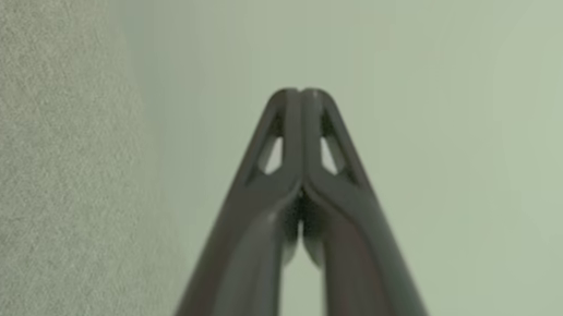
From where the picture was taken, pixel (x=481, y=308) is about 43.6 in away.
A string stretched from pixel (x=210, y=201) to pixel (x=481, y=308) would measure 23.2 in.
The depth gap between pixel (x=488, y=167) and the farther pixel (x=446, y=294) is 8.7 in.
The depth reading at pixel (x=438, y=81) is 29.7 in.
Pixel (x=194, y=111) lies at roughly 32.1 in from the camera.
